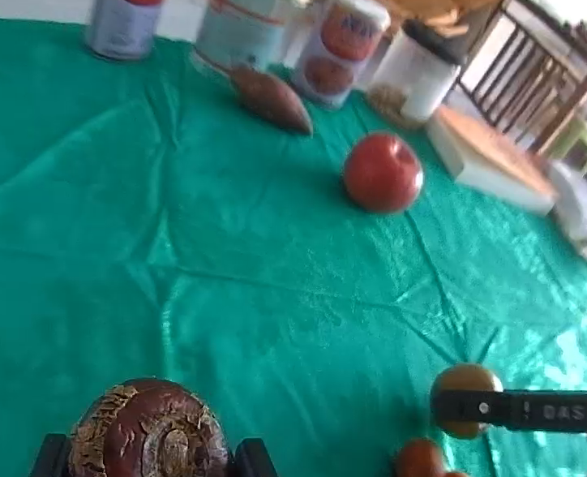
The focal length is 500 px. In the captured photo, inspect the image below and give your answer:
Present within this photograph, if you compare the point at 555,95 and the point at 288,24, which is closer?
the point at 288,24

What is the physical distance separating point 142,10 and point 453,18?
181.0 cm

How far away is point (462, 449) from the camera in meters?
0.319

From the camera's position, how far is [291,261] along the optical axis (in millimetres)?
351

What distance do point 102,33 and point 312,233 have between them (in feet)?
0.845

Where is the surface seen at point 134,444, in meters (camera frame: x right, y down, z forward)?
(-0.029, 0.039, 0.086)

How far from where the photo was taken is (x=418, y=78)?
0.556 metres

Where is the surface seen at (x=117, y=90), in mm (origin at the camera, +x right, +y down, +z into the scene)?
(-142, -130, 397)

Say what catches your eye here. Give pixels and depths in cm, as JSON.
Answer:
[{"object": "table", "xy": [77, 240], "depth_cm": 27.9}, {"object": "black bar", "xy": [563, 412], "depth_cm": 25.1}, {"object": "black lid", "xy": [436, 42], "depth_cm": 54.0}]

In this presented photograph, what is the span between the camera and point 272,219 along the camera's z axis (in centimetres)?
37.1

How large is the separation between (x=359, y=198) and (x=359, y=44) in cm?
17.5

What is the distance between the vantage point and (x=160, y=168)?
0.353 meters

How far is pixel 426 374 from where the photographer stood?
0.345 m

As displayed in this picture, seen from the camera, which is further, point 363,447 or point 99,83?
point 99,83

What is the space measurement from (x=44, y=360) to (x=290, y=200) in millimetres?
230

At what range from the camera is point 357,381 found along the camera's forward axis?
1.016 ft

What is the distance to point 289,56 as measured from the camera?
0.518 meters
